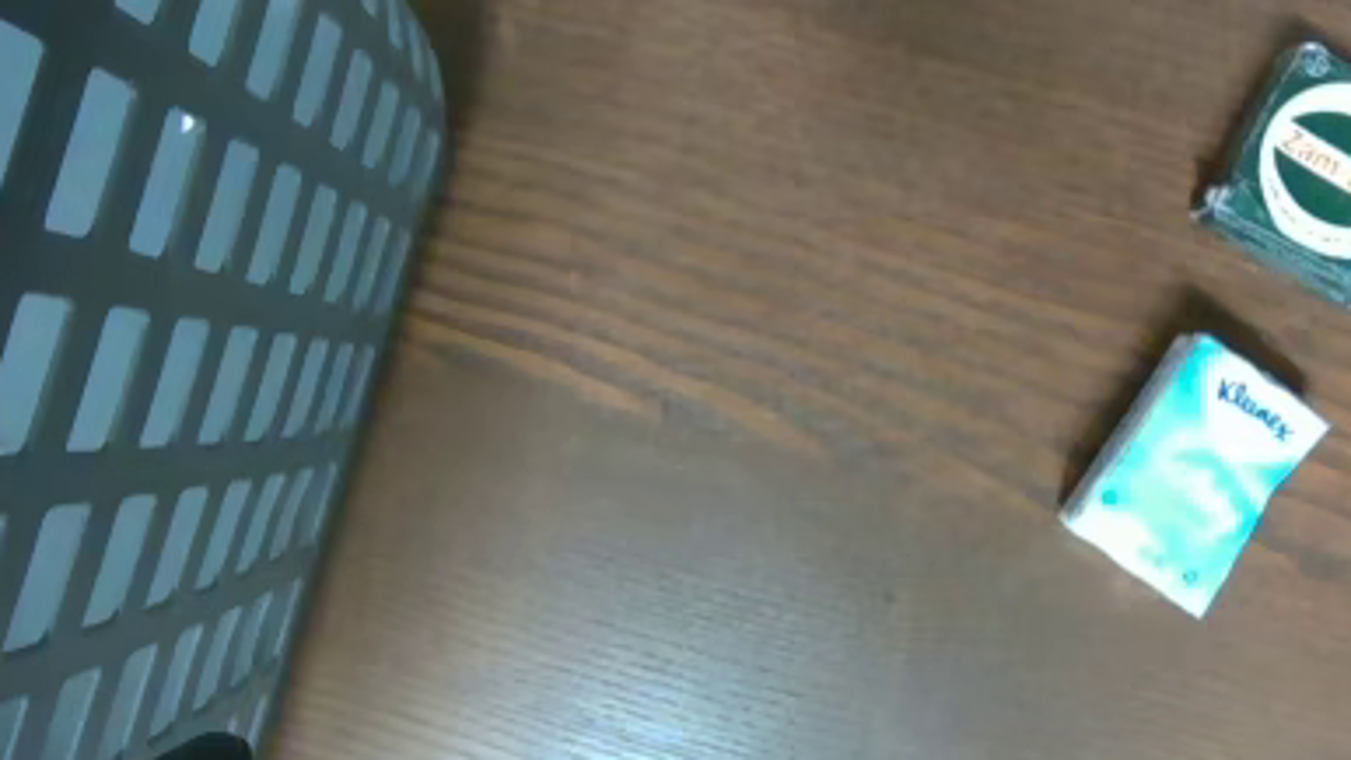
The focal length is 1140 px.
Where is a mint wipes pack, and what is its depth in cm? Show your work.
Position in the image: (1219, 432)
Edges: (1129, 568), (1260, 374)
Size in the image = sqrt((1260 - 1129)^2 + (568 - 374)^2) = 234 px
True size: about 7.2 cm
Depth = focal length * true size / size in the image = 1140 * 7.2 / 234 = 35.1 cm
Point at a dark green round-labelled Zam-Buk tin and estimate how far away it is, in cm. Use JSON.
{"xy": [1349, 152], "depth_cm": 35.9}
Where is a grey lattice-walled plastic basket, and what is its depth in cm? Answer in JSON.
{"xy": [61, 96], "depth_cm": 16.9}
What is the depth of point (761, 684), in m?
0.379
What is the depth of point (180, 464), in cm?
24.6
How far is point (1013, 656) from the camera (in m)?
0.378
